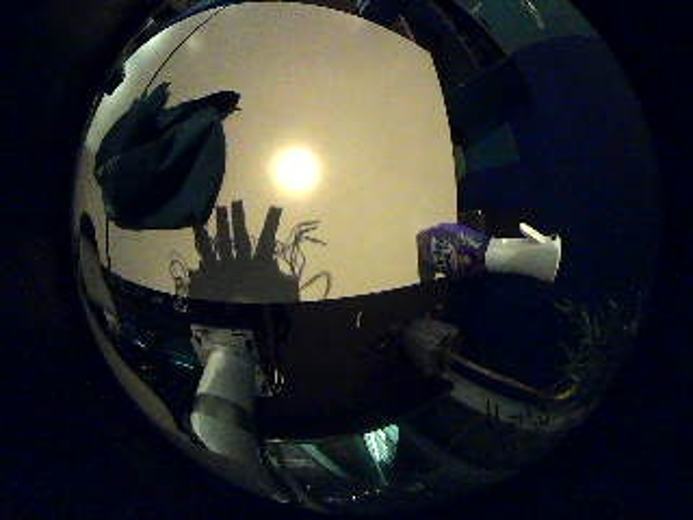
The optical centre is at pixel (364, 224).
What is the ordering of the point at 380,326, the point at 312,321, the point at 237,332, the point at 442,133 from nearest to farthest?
the point at 237,332, the point at 442,133, the point at 312,321, the point at 380,326

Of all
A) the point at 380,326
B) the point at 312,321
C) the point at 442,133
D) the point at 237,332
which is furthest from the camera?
the point at 380,326

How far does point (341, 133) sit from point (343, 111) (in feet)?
0.166

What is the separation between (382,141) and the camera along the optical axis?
1.004 feet

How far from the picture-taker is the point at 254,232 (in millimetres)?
201

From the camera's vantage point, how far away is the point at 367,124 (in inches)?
11.56

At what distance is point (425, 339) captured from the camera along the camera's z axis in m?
1.071

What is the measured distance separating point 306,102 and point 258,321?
0.720 m

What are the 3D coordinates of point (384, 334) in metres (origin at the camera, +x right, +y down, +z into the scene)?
(0.164, 1.031, 1.245)

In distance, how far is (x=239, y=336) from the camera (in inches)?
7.69

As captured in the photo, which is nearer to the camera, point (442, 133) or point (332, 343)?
point (442, 133)

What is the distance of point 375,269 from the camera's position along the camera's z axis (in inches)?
11.08

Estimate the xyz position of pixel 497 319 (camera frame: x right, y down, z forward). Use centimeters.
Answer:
(118.1, 91.2, 104.5)

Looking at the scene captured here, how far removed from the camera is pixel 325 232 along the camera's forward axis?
0.248 m

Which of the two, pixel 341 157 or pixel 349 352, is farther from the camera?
pixel 349 352

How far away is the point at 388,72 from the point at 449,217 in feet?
1.360

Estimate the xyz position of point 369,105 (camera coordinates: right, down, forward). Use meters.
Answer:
(0.007, -0.237, 0.300)

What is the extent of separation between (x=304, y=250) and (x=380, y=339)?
1.439m

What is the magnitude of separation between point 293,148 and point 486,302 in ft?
5.832

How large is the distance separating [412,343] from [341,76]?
1.670m

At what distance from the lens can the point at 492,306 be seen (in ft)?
3.627

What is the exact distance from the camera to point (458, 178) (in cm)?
114.8
